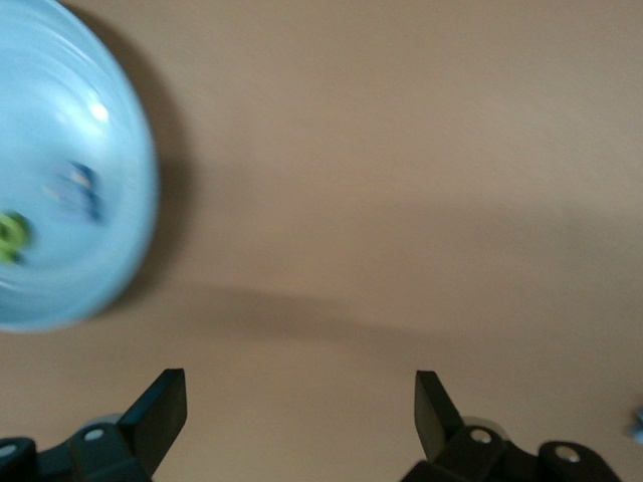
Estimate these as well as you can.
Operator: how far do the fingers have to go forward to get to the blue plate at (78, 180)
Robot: The approach depth from the fingertips to the blue plate at (78, 180) is about 8.3 centimeters.
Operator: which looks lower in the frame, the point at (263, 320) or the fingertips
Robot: In the frame, the fingertips appear lower than the point at (263, 320).
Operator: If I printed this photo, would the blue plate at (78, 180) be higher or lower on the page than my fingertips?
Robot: The blue plate at (78, 180) is higher in the photo.
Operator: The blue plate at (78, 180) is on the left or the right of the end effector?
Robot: To grasp the blue plate at (78, 180), the jaws have to slide left.
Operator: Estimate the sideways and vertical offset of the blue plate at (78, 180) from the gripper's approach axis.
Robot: The in-plane displacement from the gripper axis to the blue plate at (78, 180) amounts to 14.2 centimeters left and 9.6 centimeters up.
